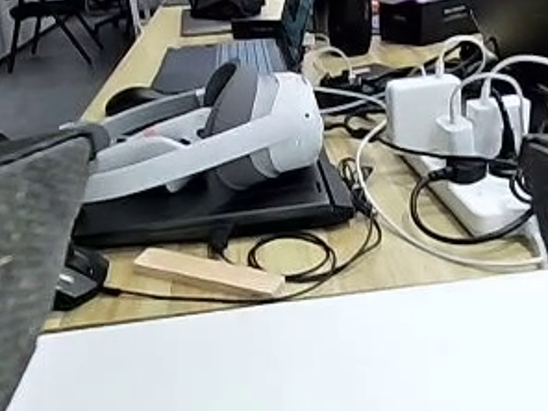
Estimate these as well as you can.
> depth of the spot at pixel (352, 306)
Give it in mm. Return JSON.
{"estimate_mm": 416}
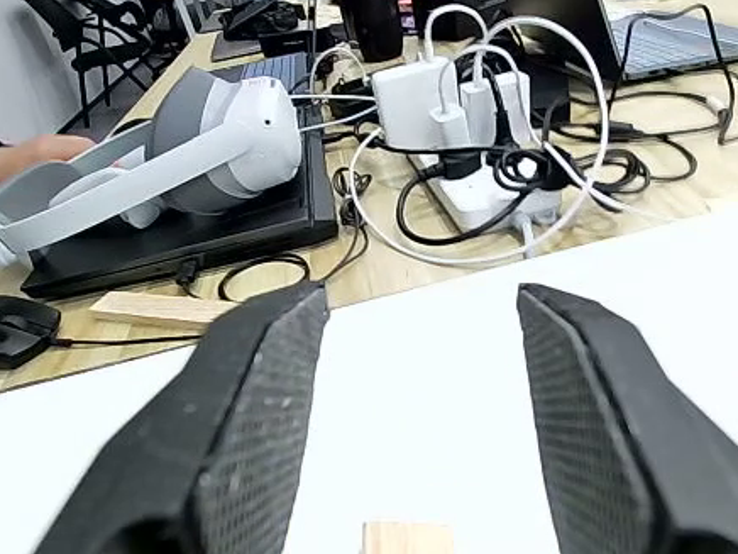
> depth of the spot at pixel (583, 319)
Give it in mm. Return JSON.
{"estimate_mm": 72}
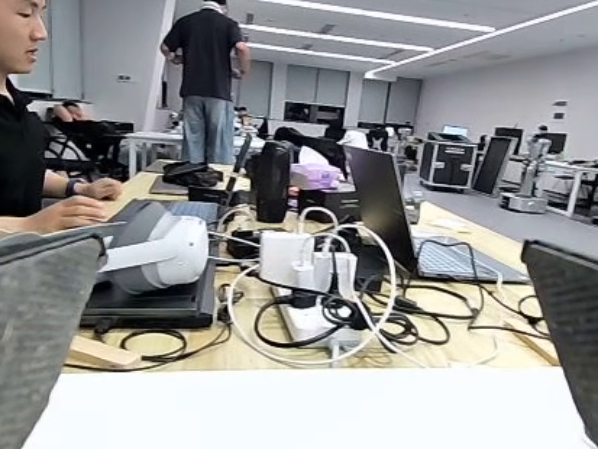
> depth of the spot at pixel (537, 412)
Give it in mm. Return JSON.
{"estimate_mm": 422}
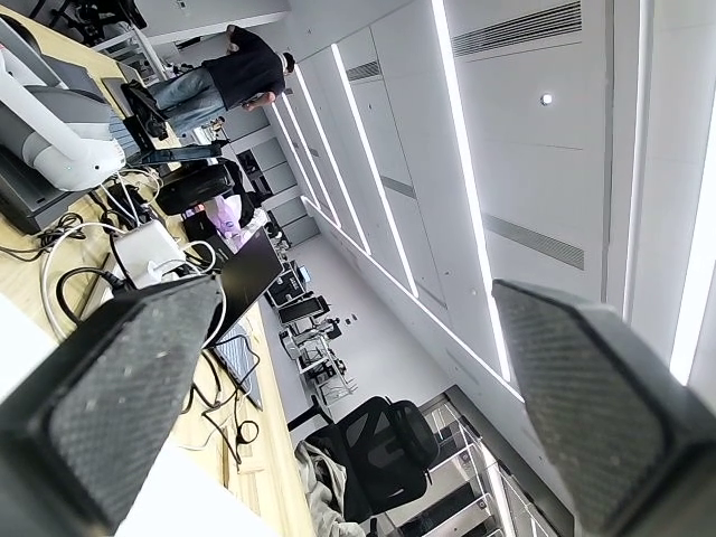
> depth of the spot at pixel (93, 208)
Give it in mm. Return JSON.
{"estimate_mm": 558}
